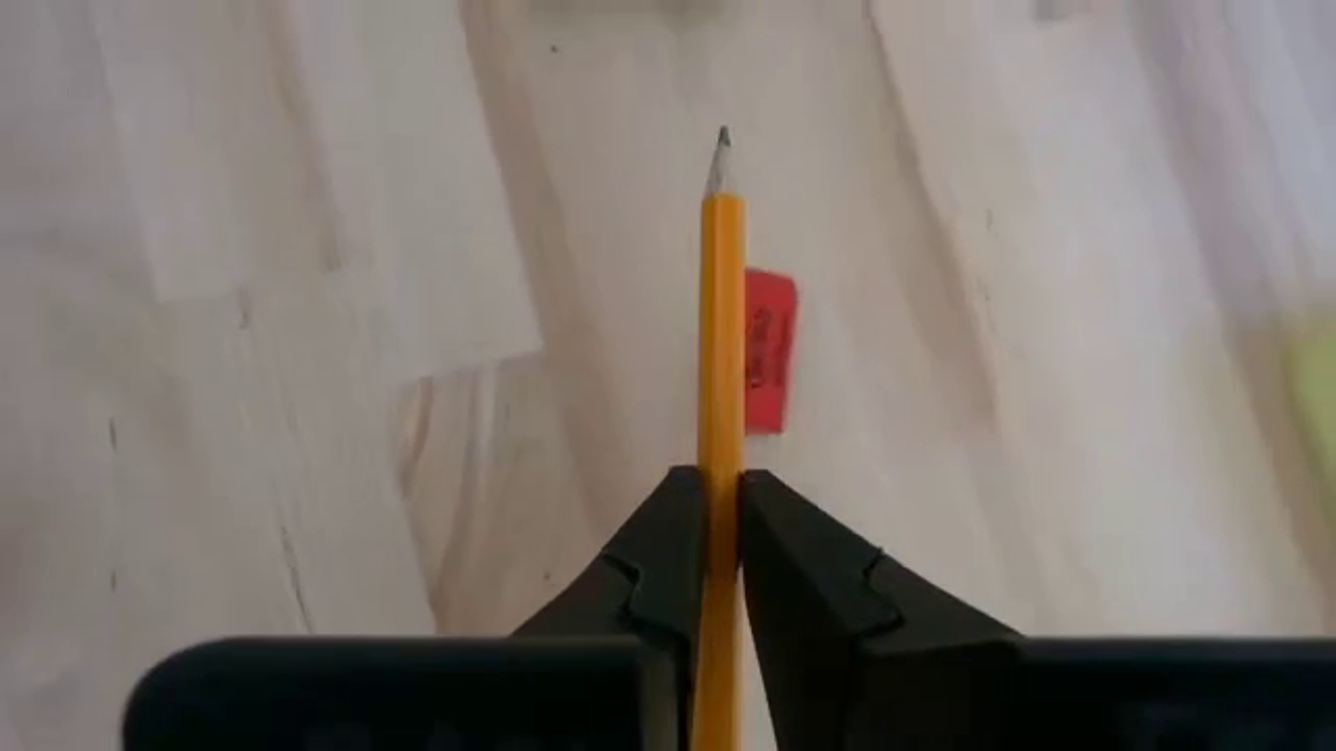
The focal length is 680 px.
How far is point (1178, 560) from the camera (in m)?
0.228
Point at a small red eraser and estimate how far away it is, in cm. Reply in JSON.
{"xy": [773, 291], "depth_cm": 20.4}
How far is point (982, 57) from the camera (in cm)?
23.8
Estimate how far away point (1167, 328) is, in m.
0.241
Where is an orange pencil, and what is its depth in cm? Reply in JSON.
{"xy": [721, 238], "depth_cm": 10.9}
